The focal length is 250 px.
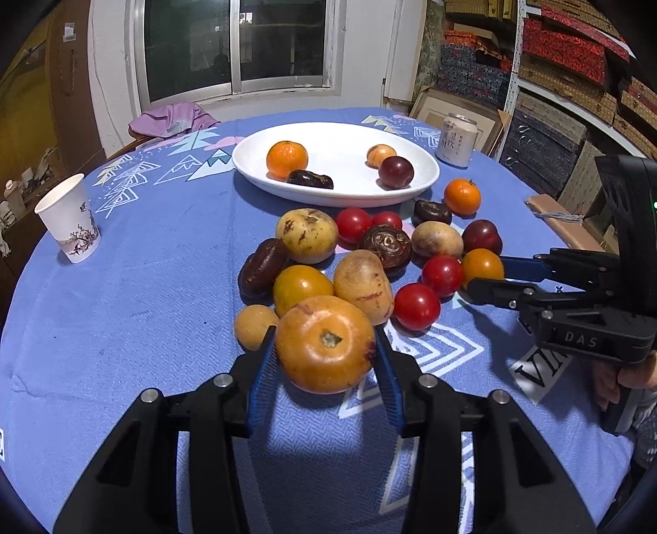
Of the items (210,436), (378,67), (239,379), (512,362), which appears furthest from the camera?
(378,67)

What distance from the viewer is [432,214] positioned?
217mm

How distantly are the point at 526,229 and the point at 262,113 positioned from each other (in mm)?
1342

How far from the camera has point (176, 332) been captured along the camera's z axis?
144 millimetres

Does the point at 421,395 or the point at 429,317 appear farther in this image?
the point at 429,317

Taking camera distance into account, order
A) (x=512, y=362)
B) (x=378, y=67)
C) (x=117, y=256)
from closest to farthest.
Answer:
(x=512, y=362)
(x=117, y=256)
(x=378, y=67)

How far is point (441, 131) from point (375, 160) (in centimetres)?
18.0

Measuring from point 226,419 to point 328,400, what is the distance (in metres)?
0.074

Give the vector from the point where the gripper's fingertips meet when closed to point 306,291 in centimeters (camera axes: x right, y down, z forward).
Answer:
(-0.9, -2.4, 0.5)

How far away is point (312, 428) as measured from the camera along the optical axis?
0.112 m

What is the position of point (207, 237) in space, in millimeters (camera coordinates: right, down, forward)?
(-105, -30, 210)

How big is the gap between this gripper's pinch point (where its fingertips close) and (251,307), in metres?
0.043

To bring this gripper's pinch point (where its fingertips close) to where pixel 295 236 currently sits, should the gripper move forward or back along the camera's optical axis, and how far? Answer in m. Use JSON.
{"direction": "forward", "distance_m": 0.034}

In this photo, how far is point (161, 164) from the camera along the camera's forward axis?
34.1cm

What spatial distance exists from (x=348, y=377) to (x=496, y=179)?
0.436 meters

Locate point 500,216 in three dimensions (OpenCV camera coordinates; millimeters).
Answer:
(230, -71, 266)

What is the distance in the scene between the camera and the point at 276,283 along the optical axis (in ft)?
0.478

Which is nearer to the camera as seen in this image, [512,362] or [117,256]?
[512,362]

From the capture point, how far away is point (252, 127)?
1.442 feet

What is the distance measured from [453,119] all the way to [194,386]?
0.472m

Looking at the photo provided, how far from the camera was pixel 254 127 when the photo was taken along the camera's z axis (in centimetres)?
44.0

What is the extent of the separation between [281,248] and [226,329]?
63 mm

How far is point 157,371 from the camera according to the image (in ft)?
0.402

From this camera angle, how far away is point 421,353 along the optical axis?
0.143 m

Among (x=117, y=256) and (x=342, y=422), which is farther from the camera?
(x=117, y=256)

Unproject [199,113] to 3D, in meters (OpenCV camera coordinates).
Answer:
(-0.518, -0.648, 0.803)

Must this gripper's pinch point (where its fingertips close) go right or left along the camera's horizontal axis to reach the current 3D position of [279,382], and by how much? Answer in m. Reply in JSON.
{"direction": "left", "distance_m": 0.025}
